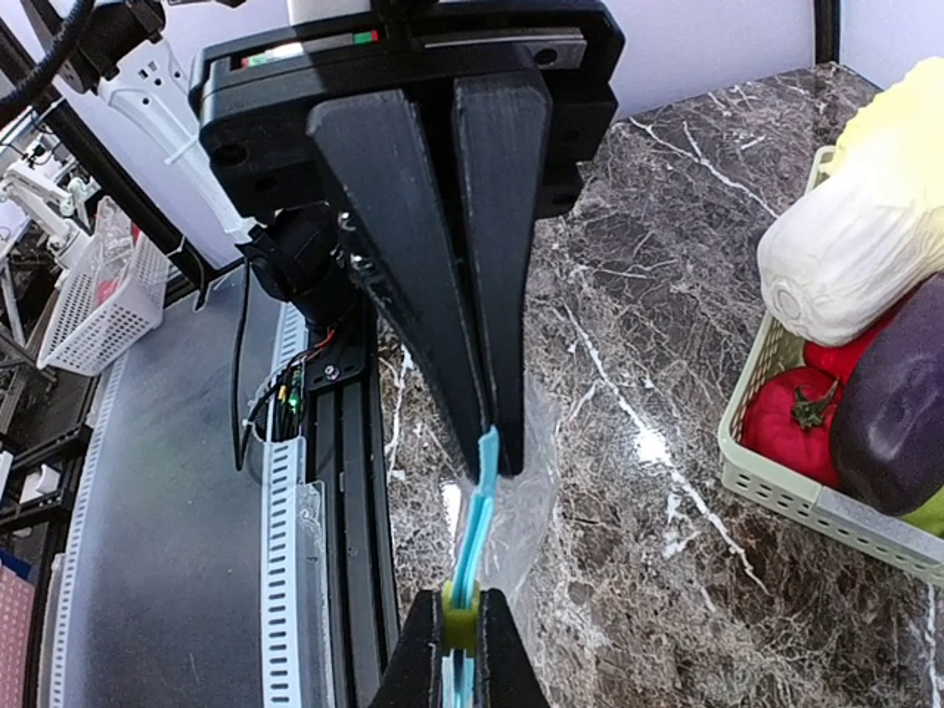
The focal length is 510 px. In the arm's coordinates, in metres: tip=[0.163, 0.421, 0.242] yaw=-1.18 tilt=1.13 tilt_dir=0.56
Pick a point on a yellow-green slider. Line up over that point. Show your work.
Yellow-green slider: at (460, 624)
Going straight down, the gripper lands at: (459, 611)
Gap right in the picture ~ 0.002 m
Gap up in the picture ~ -0.004 m
Picture right, in the arm's axes = (cos(yaw), sin(yaw)) = (cos(-1.18), sin(-1.18)) = (0.381, -0.925)
Picture up, in the arm's axes = (-sin(yaw), cos(yaw)) = (0.925, 0.381)
Move = gap right * picture right + gap up * picture up = 0.002 * (0.381, -0.925) + (-0.004) * (0.925, 0.381) = (-0.003, -0.003) m
Target = tip + move = (0.163, 0.421) + (-0.003, -0.003) = (0.160, 0.418) m
Distance to move = sqrt((-0.003)**2 + (-0.003)**2) = 0.004 m
Already lined up (within 0.02 m)? 0.004 < 0.02, so yes
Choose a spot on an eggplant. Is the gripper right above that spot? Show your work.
Eggplant: at (893, 400)
Going straight down, the gripper lands at: (459, 611)
Gap right in the picture ~ 0.165 m
Gap up in the picture ~ 0.067 m
Picture right, in the arm's axes = (cos(yaw), sin(yaw)) = (cos(-1.18), sin(-1.18)) = (0.381, -0.925)
Picture up, in the arm's axes = (-sin(yaw), cos(yaw)) = (0.925, 0.381)
Move = gap right * picture right + gap up * picture up = 0.165 * (0.381, -0.925) + 0.067 * (0.925, 0.381) = (0.125, -0.127) m
Target = tip + move = (0.163, 0.421) + (0.125, -0.127) = (0.288, 0.294) m
Distance to move = sqrt(0.125**2 + (-0.127)**2) = 0.178 m
Lined up (within 0.02 m)? 0.178 >= 0.02, so no
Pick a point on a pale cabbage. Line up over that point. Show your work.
Pale cabbage: at (856, 244)
Going straight down, the gripper lands at: (459, 611)
Gap right in the picture ~ 0.179 m
Gap up in the picture ~ 0.143 m
Picture right, in the arm's axes = (cos(yaw), sin(yaw)) = (cos(-1.18), sin(-1.18)) = (0.381, -0.925)
Picture up, in the arm's axes = (-sin(yaw), cos(yaw)) = (0.925, 0.381)
Move = gap right * picture right + gap up * picture up = 0.179 * (0.381, -0.925) + 0.143 * (0.925, 0.381) = (0.200, -0.111) m
Target = tip + move = (0.163, 0.421) + (0.200, -0.111) = (0.363, 0.310) m
Distance to move = sqrt(0.200**2 + (-0.111)**2) = 0.229 m
Already lined up (within 0.02 m)? 0.229 >= 0.02, so no
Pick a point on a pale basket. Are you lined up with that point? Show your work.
Pale basket: at (797, 494)
Going straight down, the gripper lands at: (459, 611)
Gap right in the picture ~ 0.121 m
Gap up in the picture ~ 0.053 m
Picture right, in the arm's axes = (cos(yaw), sin(yaw)) = (cos(-1.18), sin(-1.18)) = (0.381, -0.925)
Picture up, in the arm's axes = (-sin(yaw), cos(yaw)) = (0.925, 0.381)
Move = gap right * picture right + gap up * picture up = 0.121 * (0.381, -0.925) + 0.053 * (0.925, 0.381) = (0.095, -0.092) m
Target = tip + move = (0.163, 0.421) + (0.095, -0.092) = (0.258, 0.329) m
Distance to move = sqrt(0.095**2 + (-0.092)**2) = 0.132 m
Lined up (within 0.02 m)? 0.132 >= 0.02, so no
